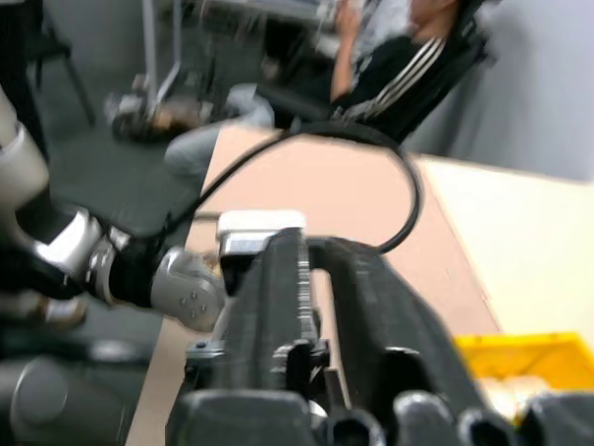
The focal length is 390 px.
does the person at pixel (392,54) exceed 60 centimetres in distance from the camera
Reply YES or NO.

YES.

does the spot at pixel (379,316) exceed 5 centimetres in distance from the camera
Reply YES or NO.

YES.

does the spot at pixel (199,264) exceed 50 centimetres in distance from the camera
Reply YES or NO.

NO.

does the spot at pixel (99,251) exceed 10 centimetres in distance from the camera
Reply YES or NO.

YES.

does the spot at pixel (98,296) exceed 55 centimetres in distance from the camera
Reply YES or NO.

NO.

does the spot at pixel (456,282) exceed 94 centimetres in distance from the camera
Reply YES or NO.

NO.

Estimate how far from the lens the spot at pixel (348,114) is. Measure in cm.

Roughly 114.3 centimetres.

